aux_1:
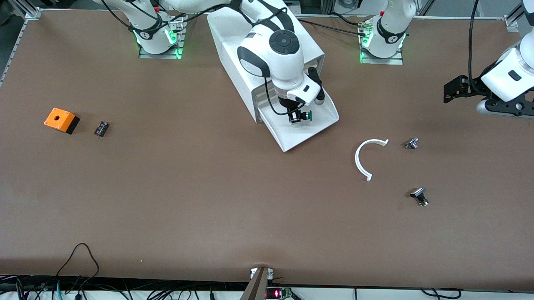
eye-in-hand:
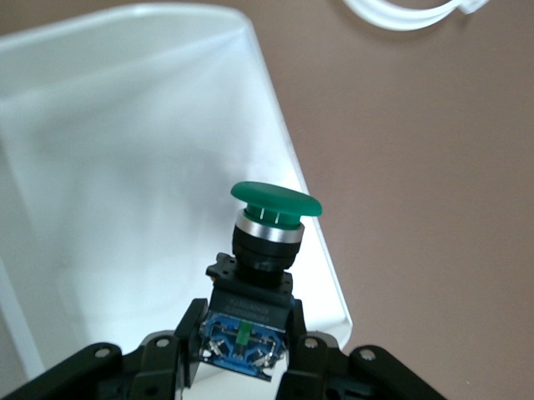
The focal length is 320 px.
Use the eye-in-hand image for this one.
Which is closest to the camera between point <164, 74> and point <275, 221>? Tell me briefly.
It looks like point <275, 221> is nearer.
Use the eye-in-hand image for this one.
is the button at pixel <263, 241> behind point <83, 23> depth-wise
No
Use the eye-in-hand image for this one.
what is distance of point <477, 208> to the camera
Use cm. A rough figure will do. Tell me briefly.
35 cm or so.
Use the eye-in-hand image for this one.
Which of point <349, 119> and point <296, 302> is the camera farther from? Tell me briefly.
It's point <349, 119>.
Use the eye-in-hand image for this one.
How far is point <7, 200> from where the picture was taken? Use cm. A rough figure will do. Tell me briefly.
It's 24 cm away.
